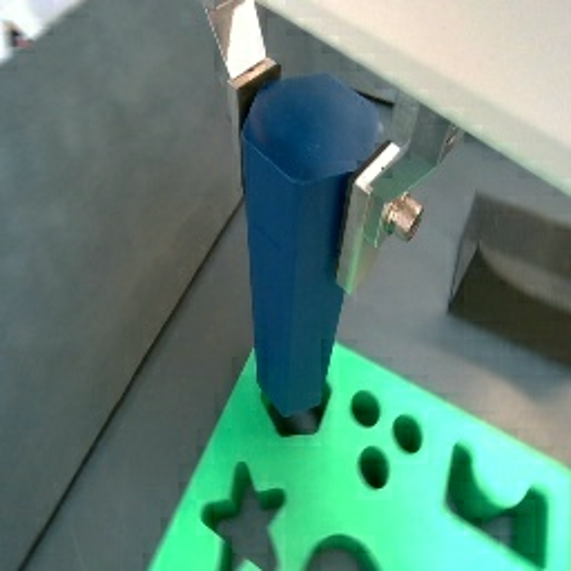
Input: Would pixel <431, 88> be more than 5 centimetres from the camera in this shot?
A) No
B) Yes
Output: B)
